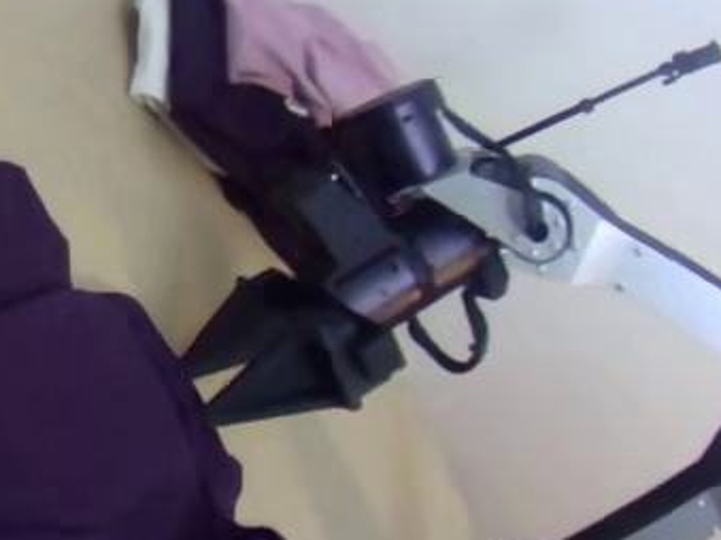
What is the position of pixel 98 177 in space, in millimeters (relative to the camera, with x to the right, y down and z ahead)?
(-169, -64, 462)

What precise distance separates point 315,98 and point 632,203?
137.2 centimetres

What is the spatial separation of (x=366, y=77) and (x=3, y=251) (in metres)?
0.430

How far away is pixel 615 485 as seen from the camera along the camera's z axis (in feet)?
6.630

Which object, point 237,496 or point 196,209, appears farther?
point 196,209

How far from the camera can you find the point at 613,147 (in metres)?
1.741

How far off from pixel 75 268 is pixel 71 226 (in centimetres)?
3.0

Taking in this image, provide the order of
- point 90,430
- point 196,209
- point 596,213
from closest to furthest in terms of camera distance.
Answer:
point 90,430
point 596,213
point 196,209

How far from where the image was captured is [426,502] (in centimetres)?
75.5

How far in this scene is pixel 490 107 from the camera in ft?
6.230

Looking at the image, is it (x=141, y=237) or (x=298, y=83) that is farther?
(x=298, y=83)

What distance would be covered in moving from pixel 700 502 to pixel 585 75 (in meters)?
1.517

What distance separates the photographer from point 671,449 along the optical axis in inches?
76.10

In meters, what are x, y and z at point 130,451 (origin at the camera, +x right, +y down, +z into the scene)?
(-0.118, 0.095, 0.359)

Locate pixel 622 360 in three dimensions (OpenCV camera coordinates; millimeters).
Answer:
(703, 199, 1844)

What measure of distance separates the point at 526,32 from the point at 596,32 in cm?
19.0

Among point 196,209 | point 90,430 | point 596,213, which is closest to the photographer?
point 90,430

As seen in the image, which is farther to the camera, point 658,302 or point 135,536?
point 658,302

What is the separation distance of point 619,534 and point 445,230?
28.1cm

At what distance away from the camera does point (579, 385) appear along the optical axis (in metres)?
1.898

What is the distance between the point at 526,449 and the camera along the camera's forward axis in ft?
6.639

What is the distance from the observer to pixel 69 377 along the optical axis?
0.338m

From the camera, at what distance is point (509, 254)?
0.447 meters
